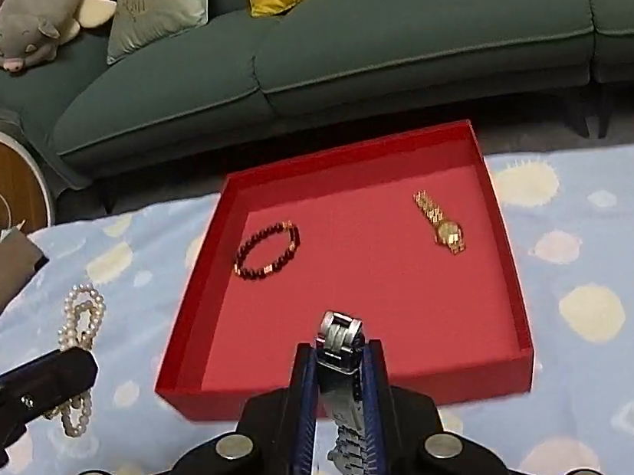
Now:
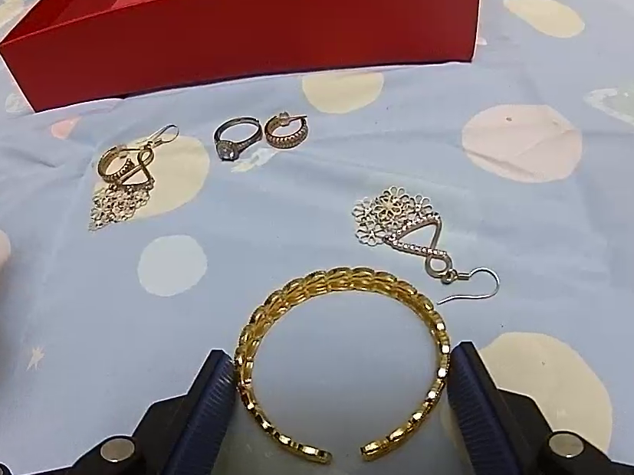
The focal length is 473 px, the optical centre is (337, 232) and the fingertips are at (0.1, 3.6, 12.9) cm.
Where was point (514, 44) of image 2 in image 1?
[562, 364]
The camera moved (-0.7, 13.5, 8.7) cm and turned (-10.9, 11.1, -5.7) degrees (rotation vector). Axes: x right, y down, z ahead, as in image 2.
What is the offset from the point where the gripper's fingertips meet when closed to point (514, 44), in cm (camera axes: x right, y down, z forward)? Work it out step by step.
Match in image 1: (562, 364)
Lens distortion: too large to triangulate
Estimated depth ≈ 21.2 cm
Right of the camera ≈ 8.8 cm
Down from the camera ≈ -9.5 cm
From the fingertips = (right, down, depth) − fingertips = (8.8, -9.5, 21.2) − (0.1, 3.6, 12.9) = (8.7, -13.1, 8.3) cm
Is that point where the fingertips would close? no
